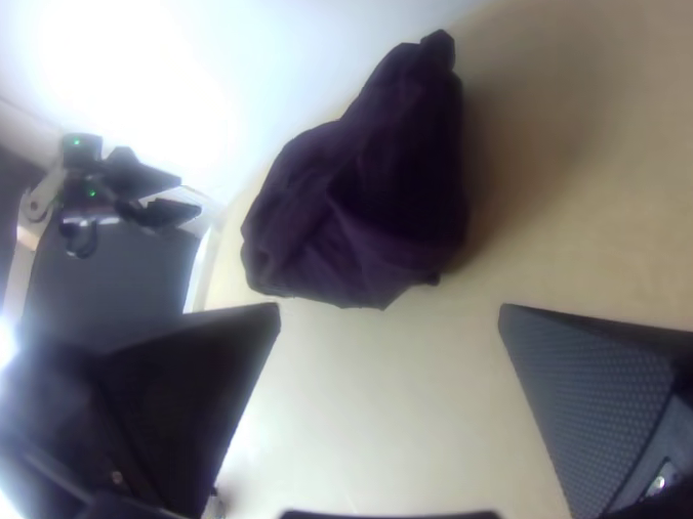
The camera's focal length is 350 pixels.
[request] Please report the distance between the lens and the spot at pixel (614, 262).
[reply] About 0.149 m.
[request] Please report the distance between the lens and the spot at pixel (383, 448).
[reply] About 0.247 m.
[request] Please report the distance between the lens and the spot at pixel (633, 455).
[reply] About 0.040 m.
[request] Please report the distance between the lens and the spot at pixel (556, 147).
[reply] About 0.196 m.
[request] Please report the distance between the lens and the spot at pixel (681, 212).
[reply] About 0.119 m.
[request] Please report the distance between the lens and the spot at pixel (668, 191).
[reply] About 0.126 m.
